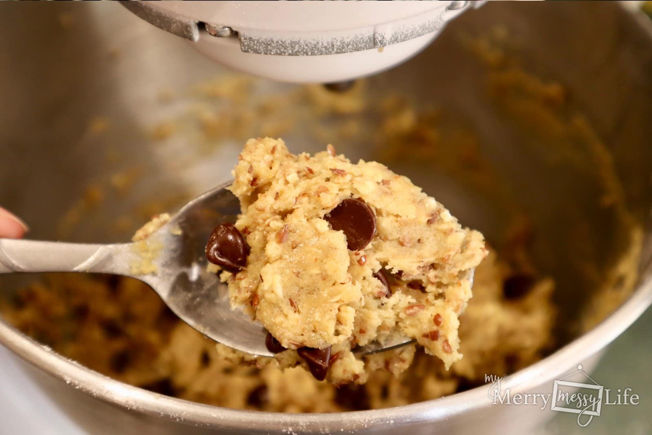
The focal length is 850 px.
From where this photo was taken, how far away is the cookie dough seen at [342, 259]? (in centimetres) about 16.5 centimeters
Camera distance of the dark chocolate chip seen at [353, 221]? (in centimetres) about 17.0 centimeters
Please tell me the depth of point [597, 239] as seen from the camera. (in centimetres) about 22.5 centimeters
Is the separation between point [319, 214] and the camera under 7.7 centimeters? no
